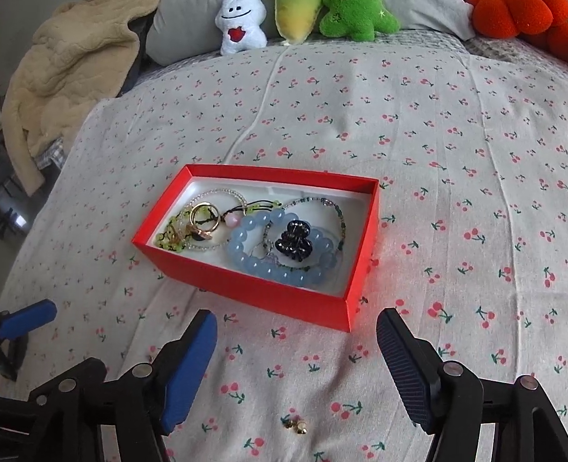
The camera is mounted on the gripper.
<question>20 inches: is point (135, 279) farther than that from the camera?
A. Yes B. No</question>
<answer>B</answer>
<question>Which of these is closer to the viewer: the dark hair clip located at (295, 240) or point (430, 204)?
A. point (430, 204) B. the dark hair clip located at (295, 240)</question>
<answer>B</answer>
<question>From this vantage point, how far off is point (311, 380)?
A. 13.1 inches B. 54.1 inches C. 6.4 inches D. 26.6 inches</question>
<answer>C</answer>
